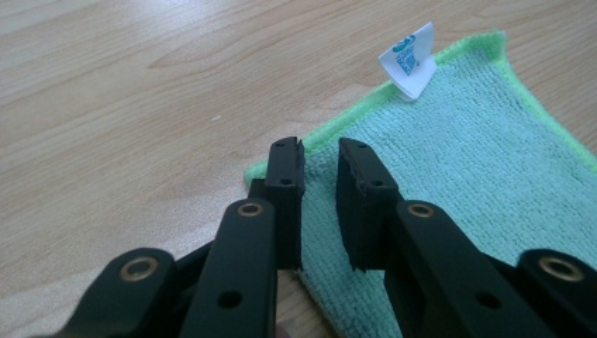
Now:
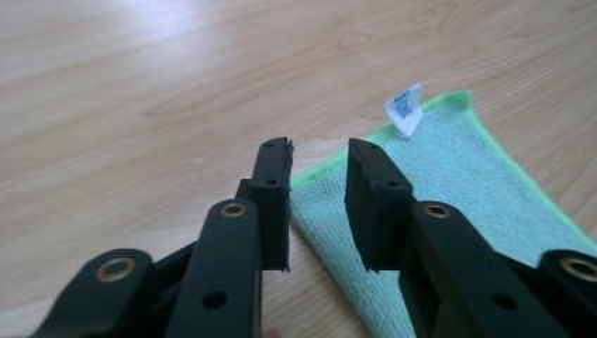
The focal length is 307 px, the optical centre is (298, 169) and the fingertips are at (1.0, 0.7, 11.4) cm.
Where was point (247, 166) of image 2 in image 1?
[273, 122]
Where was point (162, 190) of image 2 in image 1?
[177, 153]
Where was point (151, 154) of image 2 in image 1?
[161, 111]
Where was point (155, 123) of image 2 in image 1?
[164, 76]
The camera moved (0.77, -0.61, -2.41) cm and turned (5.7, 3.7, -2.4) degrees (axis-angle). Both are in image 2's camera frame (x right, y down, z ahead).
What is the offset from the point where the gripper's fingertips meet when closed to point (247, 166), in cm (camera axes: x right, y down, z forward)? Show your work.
Match in image 1: (273, 122)
Lens distortion: small
Corrected for the turn = (273, 122) rotated by (-5.7, -3.7, 2.4) degrees = (255, 151)
Shift in y = 151 - 166 = -15 px
Pixels from centre = 151 - 169 = -18 px
Depth = (focal length * move down - pixels from centre * move ahead) / shift = (307 * (-0.61) - (-18) * (-2.41)) / (-15) = (-187.27 - 43.38) / (-15) = -230.65 / (-15) = 15.4 cm
Right of the camera = (x - centre x) * depth / focal length = (247 - 298) * 15.4 / 307 = -2.6 cm
Down from the camera = (y - centre y) * depth / focal length = (166 - 169) * 15.4 / 307 = -0.2 cm
Offset = (right, down, depth) - fingertips = (-2.6, -0.2, 15.4) - (1.0, 0.7, 11.4) = (-3.6, -0.9, 4.0) cm
Between the fingers? no
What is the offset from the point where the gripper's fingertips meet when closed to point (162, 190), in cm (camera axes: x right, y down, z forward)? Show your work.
Match in image 1: (177, 153)
Lens distortion: small, but the shift is too small to rely on once the turn is undone
Depth: about 13.7 cm
Right of the camera = (x - centre x) * depth / focal length = (162 - 298) * 13.7 / 307 = -6.1 cm
Down from the camera = (y - centre y) * depth / focal length = (190 - 169) * 13.7 / 307 = 0.9 cm
Offset = (right, down, depth) - fingertips = (-6.1, 0.9, 13.7) - (1.0, 0.7, 11.4) = (-7.1, 0.2, 2.3) cm
Between the fingers? no
